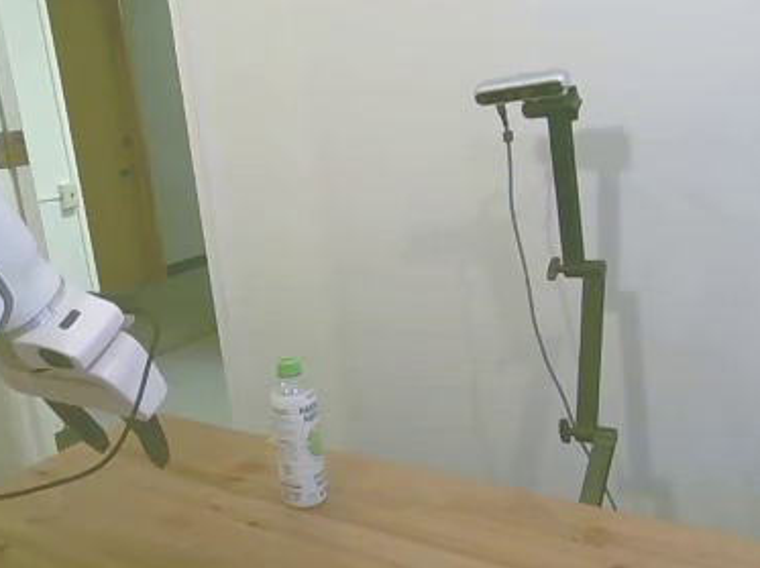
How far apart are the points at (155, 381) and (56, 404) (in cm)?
15.8
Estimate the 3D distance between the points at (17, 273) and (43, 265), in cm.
3.6
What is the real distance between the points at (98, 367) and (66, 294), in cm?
7.5
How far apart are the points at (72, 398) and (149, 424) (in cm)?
7.7
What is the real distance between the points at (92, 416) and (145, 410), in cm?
15.7
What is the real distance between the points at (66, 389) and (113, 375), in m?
0.098
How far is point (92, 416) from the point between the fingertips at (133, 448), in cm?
5.5
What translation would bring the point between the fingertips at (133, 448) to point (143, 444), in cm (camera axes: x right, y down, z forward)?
1.9, -1.2, -5.4
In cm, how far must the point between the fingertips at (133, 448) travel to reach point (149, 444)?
6.4
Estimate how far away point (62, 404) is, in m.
0.812
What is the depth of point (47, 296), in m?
0.683
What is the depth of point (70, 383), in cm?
74.4
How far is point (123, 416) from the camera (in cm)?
75.9
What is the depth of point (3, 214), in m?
0.646
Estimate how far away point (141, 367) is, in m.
0.703
